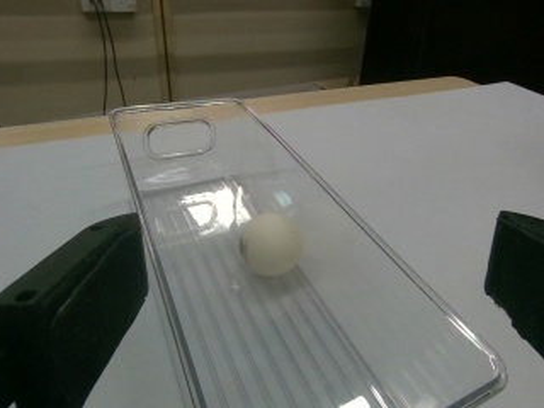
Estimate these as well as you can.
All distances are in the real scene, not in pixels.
est. distance point [77, 347] to point [79, 84] = 1.56 m
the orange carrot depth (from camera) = Not visible
closest to lens, point [136, 45] or the ball = The ball
true distance point [313, 70] to point [85, 39] = 0.97 m
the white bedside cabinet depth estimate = Not found
